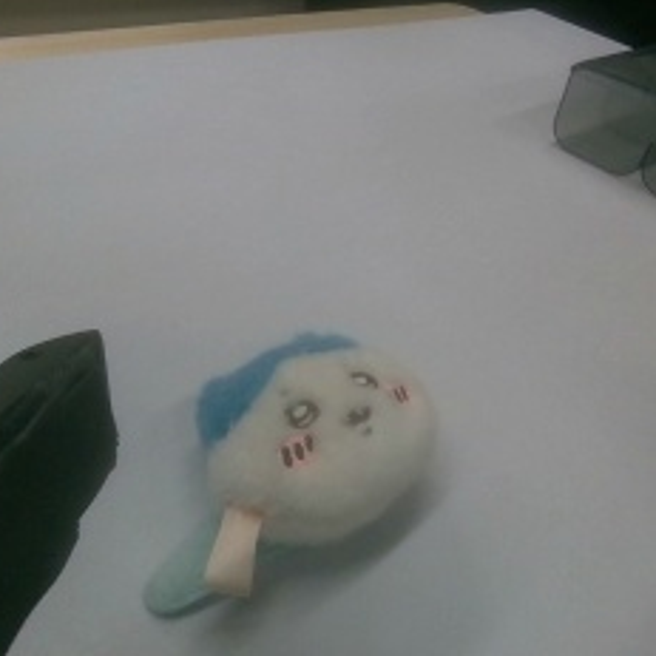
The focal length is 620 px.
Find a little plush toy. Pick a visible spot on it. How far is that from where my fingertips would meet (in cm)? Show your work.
Where the fingertips would meet: pixel (384, 356), depth ≈ 11.4 cm
Little plush toy: pixel (316, 416), depth ≈ 14.9 cm
Ahead = object depth - fingertip depth = 14.9 - 11.4 = 3.5 cm
Right of the fingertips ≈ -1.3 cm
Down from the fingertips ≈ 1.7 cm
Straight-line distance = sqrt(ahead^2 + right^2 + down^2) = sqrt(3.5^2 + (-1.3)^2 + 1.7^2) = 4.1 cm
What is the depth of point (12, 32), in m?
1.348
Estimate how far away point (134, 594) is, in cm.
14.5
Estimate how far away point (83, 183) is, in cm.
27.6
